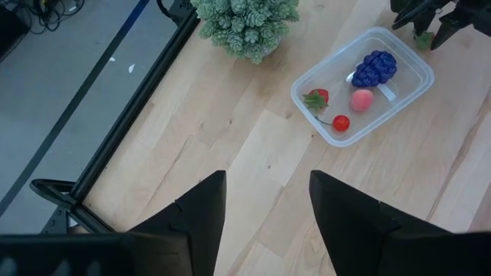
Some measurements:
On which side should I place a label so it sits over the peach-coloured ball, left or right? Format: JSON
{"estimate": "right"}
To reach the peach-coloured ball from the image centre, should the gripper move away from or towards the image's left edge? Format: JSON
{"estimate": "away from"}
